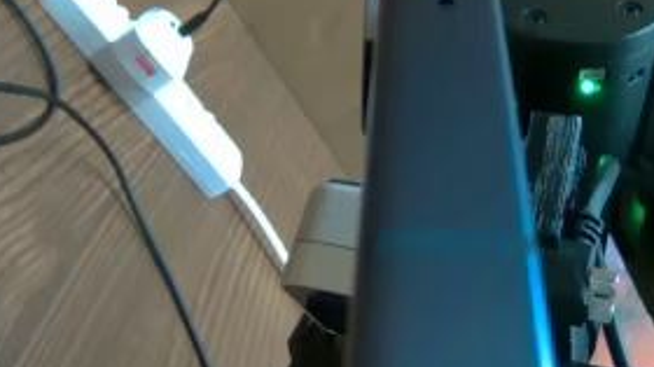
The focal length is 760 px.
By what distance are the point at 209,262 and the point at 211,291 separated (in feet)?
0.08

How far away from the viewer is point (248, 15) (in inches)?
35.72

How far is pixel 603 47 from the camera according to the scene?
7.51 inches

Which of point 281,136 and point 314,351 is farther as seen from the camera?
point 281,136

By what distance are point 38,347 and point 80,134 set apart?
16.7cm

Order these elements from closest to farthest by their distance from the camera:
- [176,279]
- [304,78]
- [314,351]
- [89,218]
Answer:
[314,351], [89,218], [176,279], [304,78]

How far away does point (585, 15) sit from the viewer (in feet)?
0.65

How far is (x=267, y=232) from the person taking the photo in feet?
2.18

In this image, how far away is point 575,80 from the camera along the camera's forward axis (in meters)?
0.20

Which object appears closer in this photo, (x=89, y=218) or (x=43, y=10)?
(x=89, y=218)

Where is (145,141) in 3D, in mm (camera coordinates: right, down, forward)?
(-134, -32, 579)

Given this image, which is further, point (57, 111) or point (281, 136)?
point (281, 136)

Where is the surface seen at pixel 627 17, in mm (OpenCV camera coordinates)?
(81, -45, 198)

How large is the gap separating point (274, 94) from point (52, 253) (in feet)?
1.56

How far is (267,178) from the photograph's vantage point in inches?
29.45

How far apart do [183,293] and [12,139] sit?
0.501ft

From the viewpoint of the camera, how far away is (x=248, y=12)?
90.6cm

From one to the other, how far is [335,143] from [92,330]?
0.56 m

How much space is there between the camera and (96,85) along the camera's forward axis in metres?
0.56

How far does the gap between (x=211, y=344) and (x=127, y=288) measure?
8.0 centimetres

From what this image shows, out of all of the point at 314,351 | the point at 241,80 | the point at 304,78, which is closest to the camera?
the point at 314,351

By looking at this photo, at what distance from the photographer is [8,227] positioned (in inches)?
16.23

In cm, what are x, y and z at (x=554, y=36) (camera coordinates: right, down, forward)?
(5.9, -3.8, 19.2)
